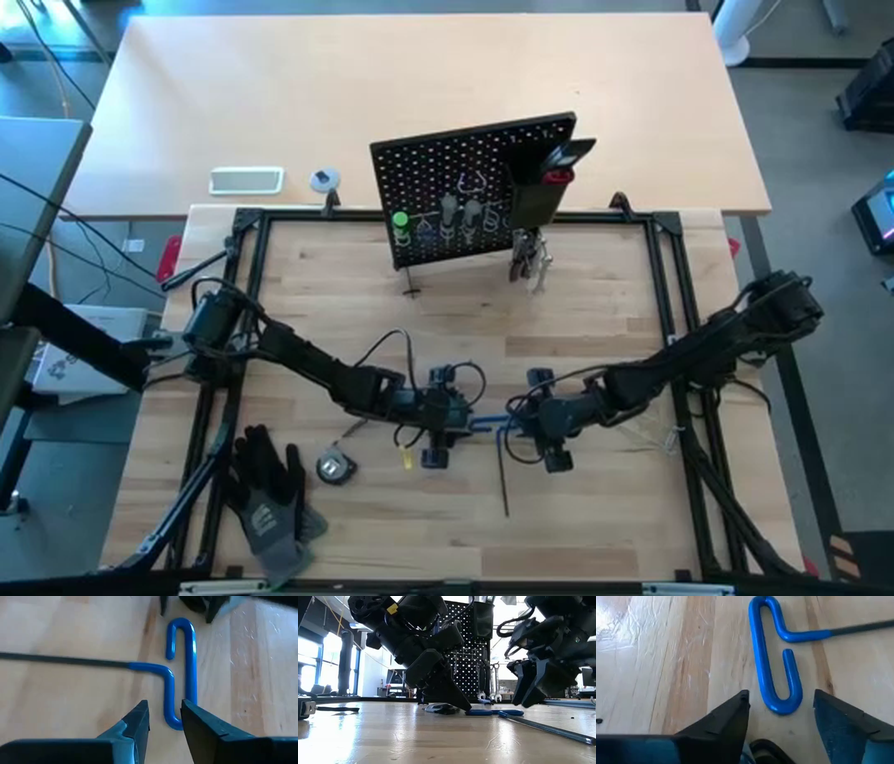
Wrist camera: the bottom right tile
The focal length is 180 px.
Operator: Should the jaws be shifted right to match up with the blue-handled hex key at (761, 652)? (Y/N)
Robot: N
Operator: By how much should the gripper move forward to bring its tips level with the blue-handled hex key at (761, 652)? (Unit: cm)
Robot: approx. 3.2 cm
